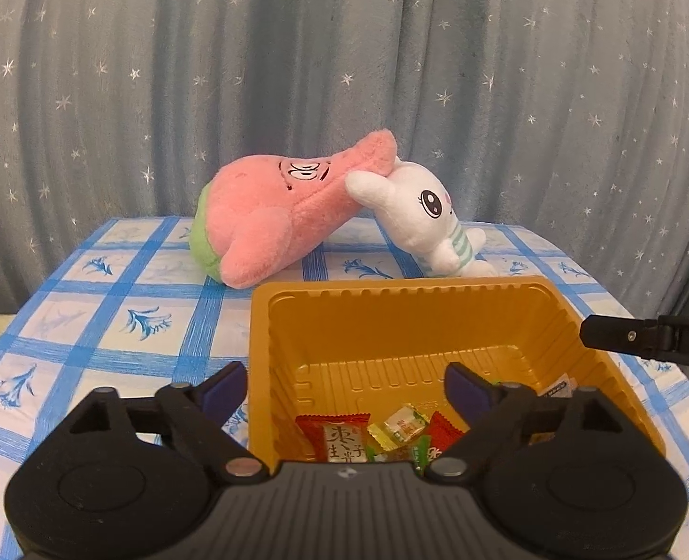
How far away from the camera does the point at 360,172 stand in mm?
315

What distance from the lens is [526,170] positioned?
0.62 m

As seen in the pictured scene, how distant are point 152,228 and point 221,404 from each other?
45.8 centimetres

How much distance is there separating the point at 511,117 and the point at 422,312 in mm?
511

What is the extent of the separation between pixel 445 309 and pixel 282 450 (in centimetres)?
17.5

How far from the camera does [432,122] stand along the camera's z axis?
0.53 metres

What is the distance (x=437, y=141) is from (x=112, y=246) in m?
0.54

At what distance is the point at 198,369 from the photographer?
265 mm

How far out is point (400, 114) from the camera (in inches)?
19.99

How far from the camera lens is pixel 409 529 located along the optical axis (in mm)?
44

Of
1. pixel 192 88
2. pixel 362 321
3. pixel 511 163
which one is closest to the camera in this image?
pixel 362 321

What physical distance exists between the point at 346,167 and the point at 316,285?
0.462 feet

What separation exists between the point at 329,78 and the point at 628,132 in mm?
772

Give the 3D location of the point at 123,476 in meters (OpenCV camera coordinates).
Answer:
(-0.042, 0.037, 0.049)

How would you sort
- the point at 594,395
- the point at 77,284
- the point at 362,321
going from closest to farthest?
the point at 594,395 → the point at 362,321 → the point at 77,284

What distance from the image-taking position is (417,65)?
0.46m

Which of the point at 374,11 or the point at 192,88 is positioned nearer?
the point at 374,11

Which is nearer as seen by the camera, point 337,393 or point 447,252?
point 337,393

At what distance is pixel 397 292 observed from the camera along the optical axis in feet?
0.87

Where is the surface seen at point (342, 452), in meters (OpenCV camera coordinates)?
(-0.001, 0.100, 0.186)

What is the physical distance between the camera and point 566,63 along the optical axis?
0.49m

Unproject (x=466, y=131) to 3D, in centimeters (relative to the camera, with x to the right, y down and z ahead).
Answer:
(20.2, -24.6, 52.1)

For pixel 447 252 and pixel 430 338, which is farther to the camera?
pixel 447 252
